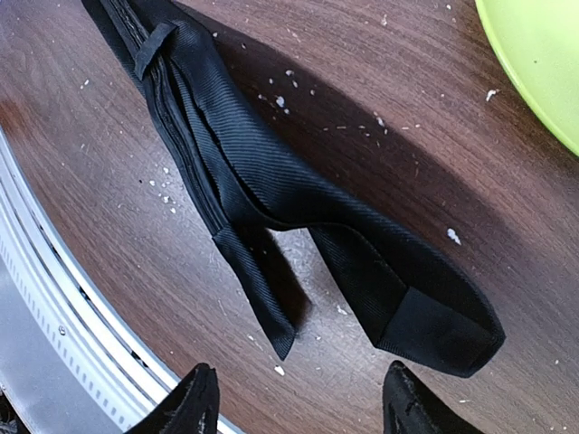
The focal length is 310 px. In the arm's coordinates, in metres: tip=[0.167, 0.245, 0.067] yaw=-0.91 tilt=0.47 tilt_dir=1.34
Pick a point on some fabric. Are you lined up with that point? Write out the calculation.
Fabric: pixel (414, 305)
Spot straight below the gripper: (333, 317)
Error right in the picture: about 0.040 m
Error up in the picture: about 0.011 m
Picture right, in the arm's axes = (cos(yaw), sin(yaw)) = (cos(-0.91), sin(-0.91)) = (0.614, -0.790)
Picture up, in the arm's axes = (-sin(yaw), cos(yaw)) = (0.790, 0.614)
Move = error right * picture right + error up * picture up = 0.040 * (0.614, -0.790) + 0.011 * (0.790, 0.614) = (0.033, -0.025) m
Target = tip + move = (0.167, 0.245) + (0.033, -0.025) = (0.200, 0.220) m
Length of the move = sqrt(0.033^2 + (-0.025)^2) = 0.041 m
Lined up (within 0.02 m)? 0.041 >= 0.02, so no
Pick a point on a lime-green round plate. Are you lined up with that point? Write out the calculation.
Lime-green round plate: pixel (534, 33)
Spot straight below the gripper: (333, 317)
Error right in the picture: about 0.108 m
Error up in the picture: about 0.140 m
Picture right, in the arm's axes = (cos(yaw), sin(yaw)) = (cos(-0.91), sin(-0.91)) = (0.614, -0.790)
Picture up, in the arm's axes = (-sin(yaw), cos(yaw)) = (0.790, 0.614)
Move = error right * picture right + error up * picture up = 0.108 * (0.614, -0.790) + 0.140 * (0.790, 0.614) = (0.177, 0.001) m
Target = tip + move = (0.167, 0.245) + (0.177, 0.001) = (0.344, 0.246) m
Length of the move = sqrt(0.177^2 + 0.001^2) = 0.177 m
Lined up (within 0.02 m)? 0.177 >= 0.02, so no
